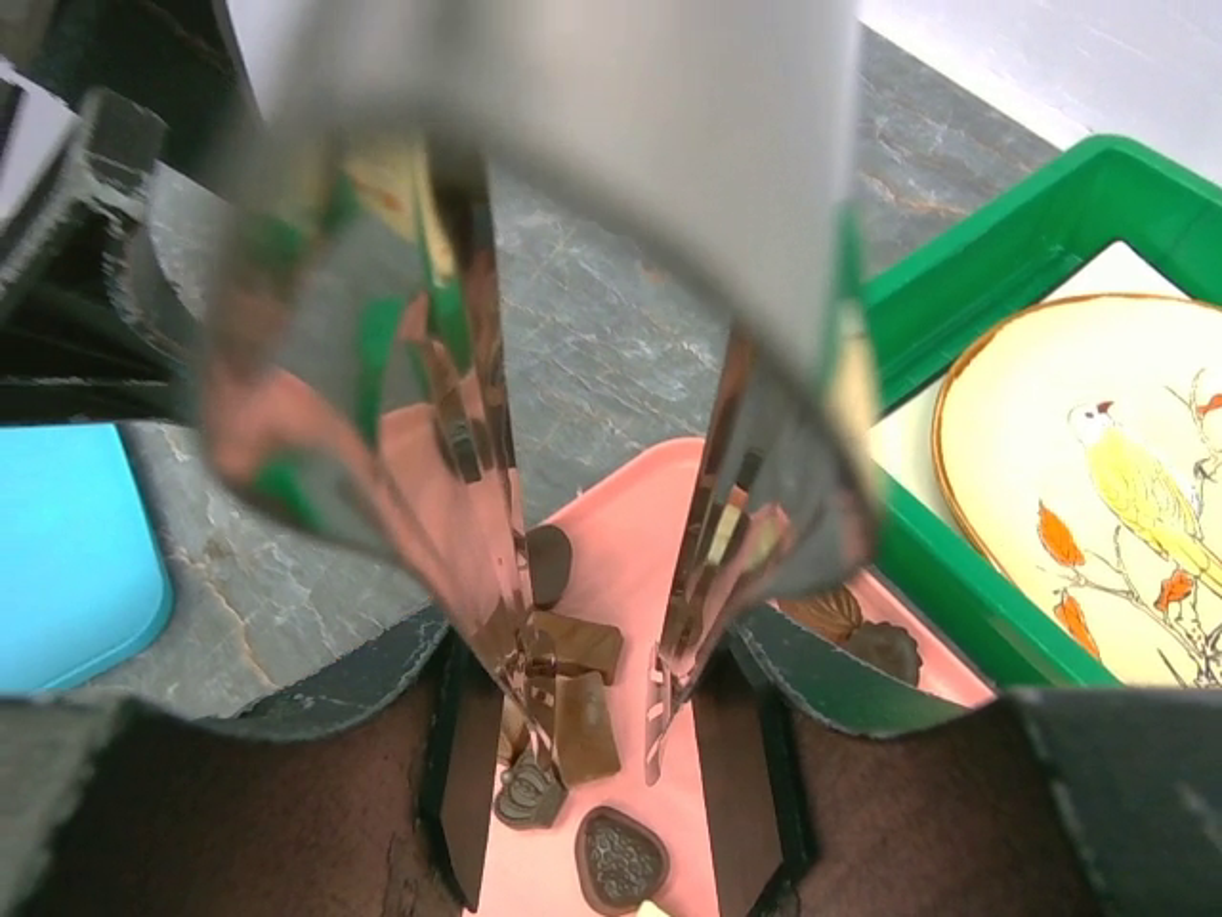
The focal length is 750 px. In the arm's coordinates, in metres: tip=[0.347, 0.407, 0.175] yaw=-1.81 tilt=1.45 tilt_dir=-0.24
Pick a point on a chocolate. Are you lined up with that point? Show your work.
Chocolate: pixel (531, 793)
Going straight down, the gripper lands at: (599, 734)
Offset right in the picture ≈ -0.023 m
Offset up in the picture ≈ -0.019 m
Picture right, in the arm's axes = (cos(yaw), sin(yaw)) = (cos(-1.81), sin(-1.81)) = (-0.237, -0.972)
Picture up, in the arm's axes = (-sin(yaw), cos(yaw)) = (0.972, -0.237)
Move = offset right · picture right + offset up · picture up = -0.023 · (-0.237, -0.972) + (-0.019) · (0.972, -0.237) = (-0.013, 0.027) m
Target = tip + move = (0.347, 0.407) + (-0.013, 0.027) = (0.334, 0.434) m
Distance to move = √((-0.013)² + 0.027²) = 0.030 m
Lined up (within 0.02 m)? 0.030 ≥ 0.02, so no
